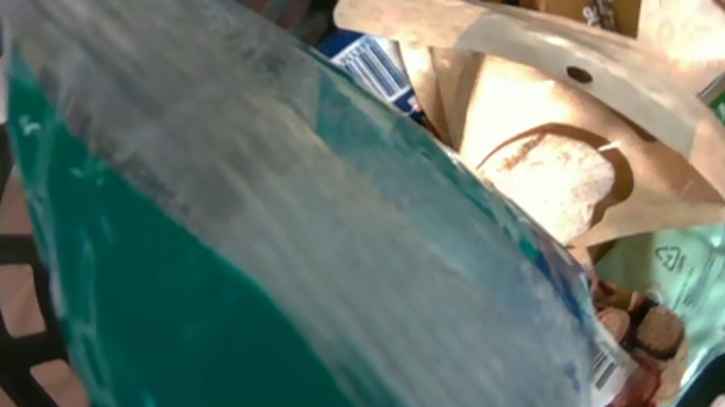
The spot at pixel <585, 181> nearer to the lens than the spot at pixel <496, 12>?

nope

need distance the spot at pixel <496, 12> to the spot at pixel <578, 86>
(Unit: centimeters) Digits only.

3.1

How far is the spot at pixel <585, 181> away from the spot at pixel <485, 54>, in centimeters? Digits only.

5.7

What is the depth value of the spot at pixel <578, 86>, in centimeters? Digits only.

15.0

